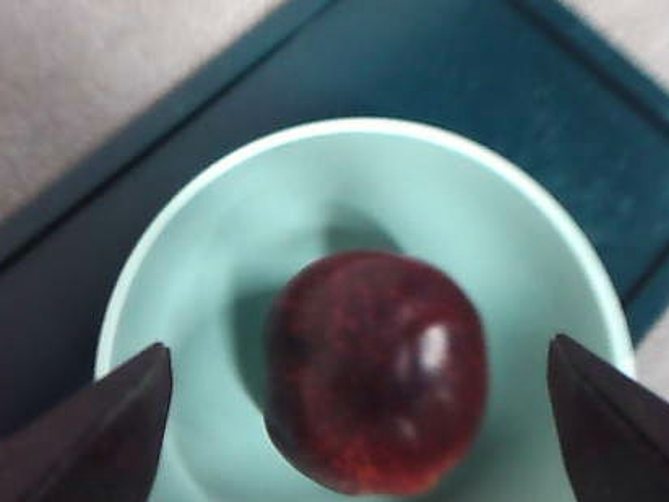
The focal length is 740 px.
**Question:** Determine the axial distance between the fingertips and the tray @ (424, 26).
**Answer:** about 16.4 centimeters

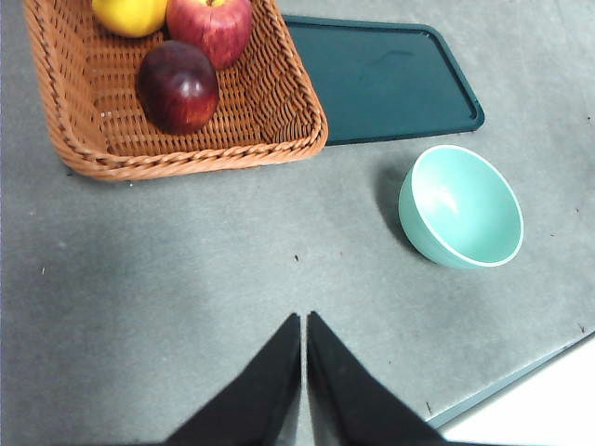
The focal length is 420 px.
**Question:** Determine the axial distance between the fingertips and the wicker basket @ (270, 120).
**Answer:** about 27.7 centimeters

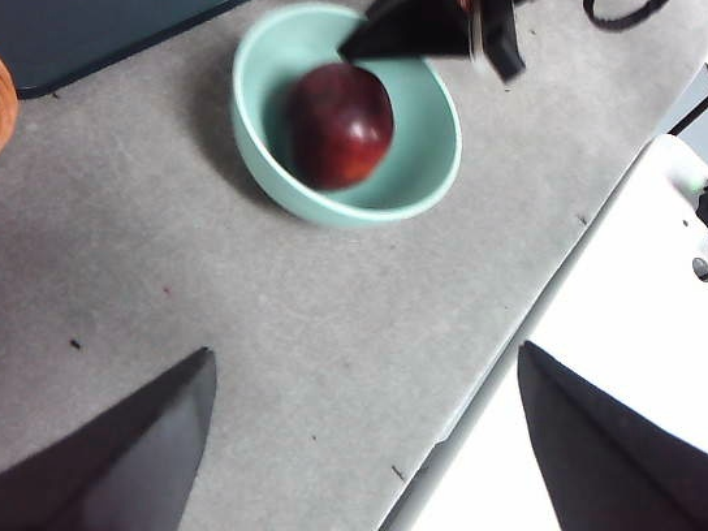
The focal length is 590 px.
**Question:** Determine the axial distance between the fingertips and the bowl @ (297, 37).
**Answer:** about 21.9 centimeters

